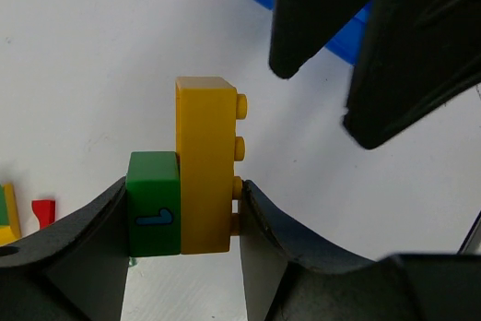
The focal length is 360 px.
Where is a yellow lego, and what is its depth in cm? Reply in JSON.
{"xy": [209, 105], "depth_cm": 12.1}
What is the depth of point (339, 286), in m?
0.045
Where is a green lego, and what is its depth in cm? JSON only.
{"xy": [152, 182], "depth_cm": 12.7}
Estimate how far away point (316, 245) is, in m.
0.082
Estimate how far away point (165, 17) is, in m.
0.440
